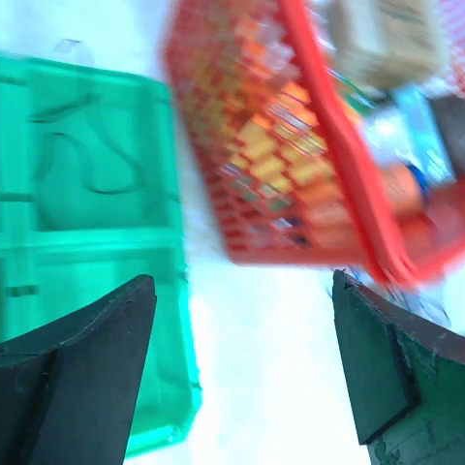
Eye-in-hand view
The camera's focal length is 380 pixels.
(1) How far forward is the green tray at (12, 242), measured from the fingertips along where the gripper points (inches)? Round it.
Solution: About 3 inches, forward only.
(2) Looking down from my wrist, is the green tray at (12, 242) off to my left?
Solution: yes
